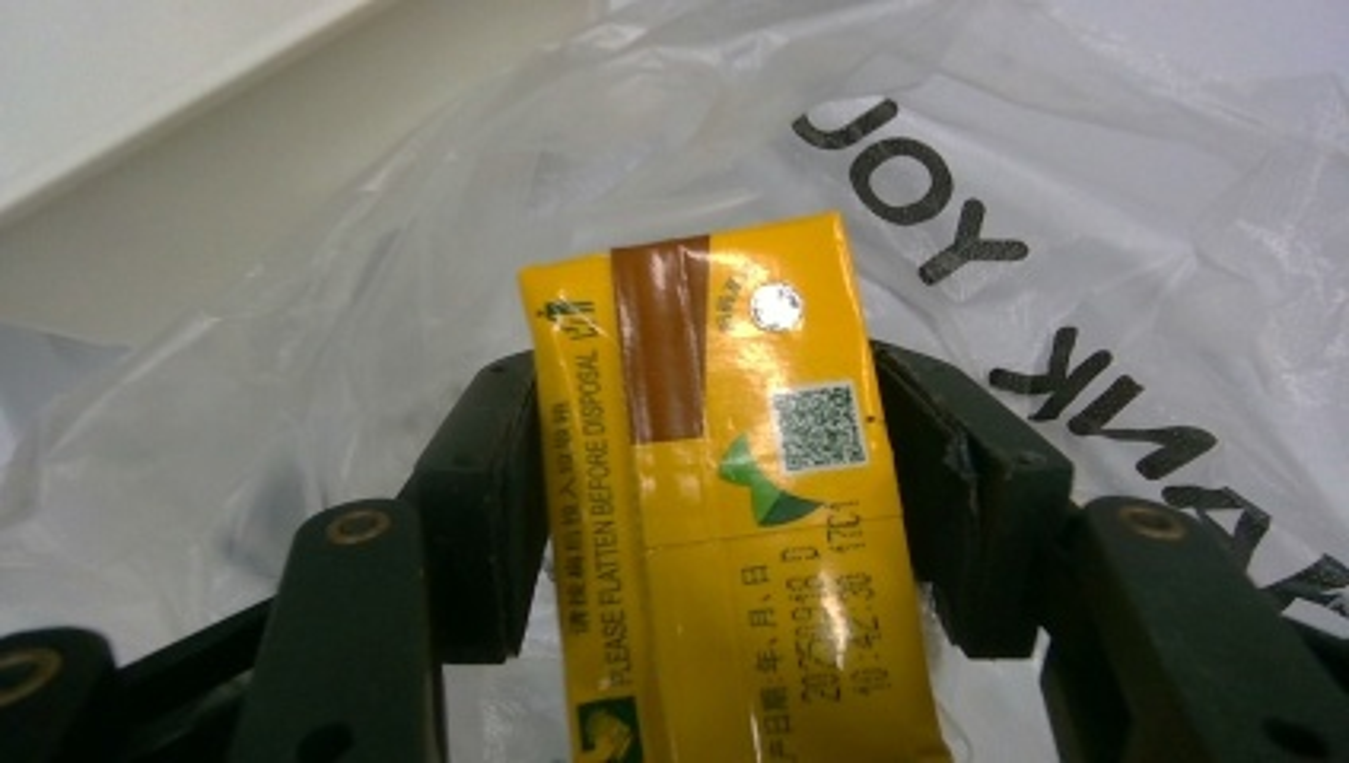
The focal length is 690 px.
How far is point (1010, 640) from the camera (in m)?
0.075
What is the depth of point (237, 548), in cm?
17.7
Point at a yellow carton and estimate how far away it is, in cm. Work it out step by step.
Position in the image: (736, 602)
Edges: (555, 541), (894, 485)
Size in pixels = √((894 − 555)² + (541 − 485)²) = 344 px
Real size ≈ 3.6 cm
Depth = focal length × real size ÷ size in pixels = 690 × 3.6 ÷ 344 = 7.2 cm
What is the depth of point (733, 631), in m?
0.075
